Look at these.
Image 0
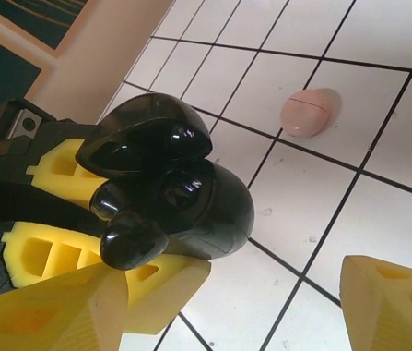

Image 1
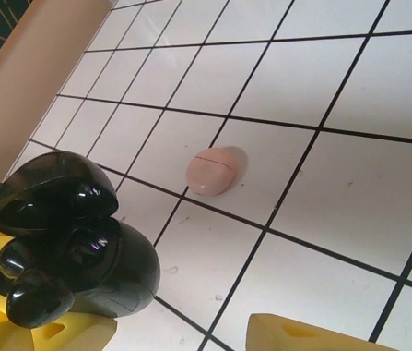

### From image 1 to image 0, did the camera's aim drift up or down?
down

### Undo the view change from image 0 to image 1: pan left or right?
left

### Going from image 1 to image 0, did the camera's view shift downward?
yes

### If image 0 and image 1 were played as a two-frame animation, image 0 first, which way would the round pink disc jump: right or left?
left

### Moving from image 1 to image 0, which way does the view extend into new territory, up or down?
down

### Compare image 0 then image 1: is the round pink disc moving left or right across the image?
left

